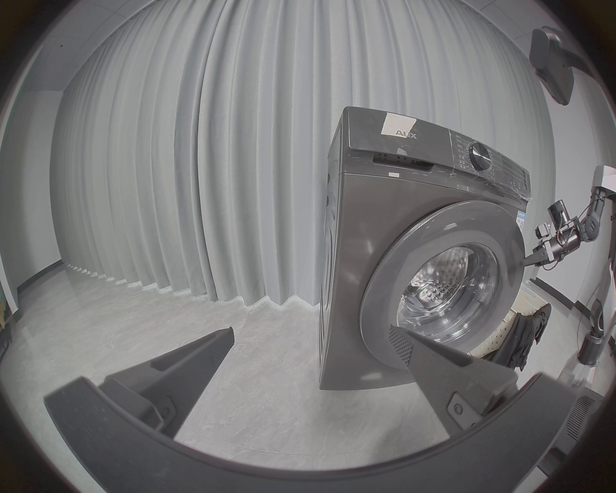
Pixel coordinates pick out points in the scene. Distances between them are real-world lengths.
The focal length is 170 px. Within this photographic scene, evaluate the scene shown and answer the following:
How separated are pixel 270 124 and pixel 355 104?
400 mm

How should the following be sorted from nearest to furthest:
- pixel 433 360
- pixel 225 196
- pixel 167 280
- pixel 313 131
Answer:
1. pixel 433 360
2. pixel 313 131
3. pixel 225 196
4. pixel 167 280

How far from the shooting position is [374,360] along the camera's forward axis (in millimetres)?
418

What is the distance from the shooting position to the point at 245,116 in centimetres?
65.6

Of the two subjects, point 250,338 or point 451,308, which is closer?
point 451,308

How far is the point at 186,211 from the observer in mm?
792

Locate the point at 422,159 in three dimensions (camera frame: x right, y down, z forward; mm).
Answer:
(201, -152, 236)

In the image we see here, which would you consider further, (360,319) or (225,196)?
(225,196)

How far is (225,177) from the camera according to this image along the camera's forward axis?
2.464 feet

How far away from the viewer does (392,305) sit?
323 mm

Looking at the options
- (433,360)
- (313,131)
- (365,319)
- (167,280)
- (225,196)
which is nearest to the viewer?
(433,360)

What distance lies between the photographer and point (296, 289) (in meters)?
1.02

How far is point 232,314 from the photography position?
880 millimetres

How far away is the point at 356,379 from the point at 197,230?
968mm

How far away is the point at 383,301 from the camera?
0.31m

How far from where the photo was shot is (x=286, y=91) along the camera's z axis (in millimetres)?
621

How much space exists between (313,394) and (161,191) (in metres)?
1.25

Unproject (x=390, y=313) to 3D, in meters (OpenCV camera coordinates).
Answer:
(0.184, 0.148, 0.330)

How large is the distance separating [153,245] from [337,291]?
1.21 meters

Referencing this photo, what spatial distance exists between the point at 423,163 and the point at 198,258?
43.51 inches

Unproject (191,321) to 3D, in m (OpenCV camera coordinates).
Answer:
(-0.657, 0.426, 0.782)

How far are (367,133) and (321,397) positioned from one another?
0.78 meters
